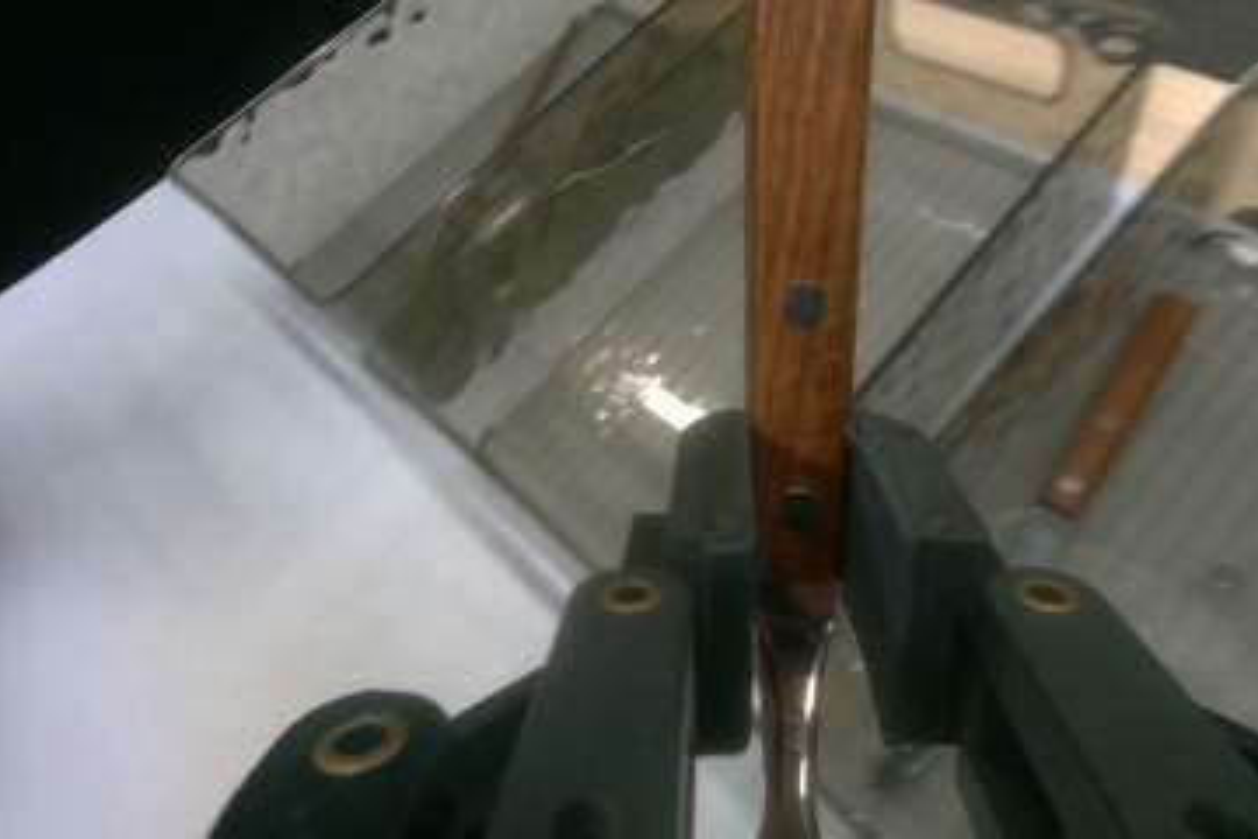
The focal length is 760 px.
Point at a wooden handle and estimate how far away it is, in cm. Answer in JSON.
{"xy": [801, 263], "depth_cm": 8.2}
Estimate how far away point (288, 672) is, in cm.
29.2
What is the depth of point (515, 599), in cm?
28.6
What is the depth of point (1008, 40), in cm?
30.2
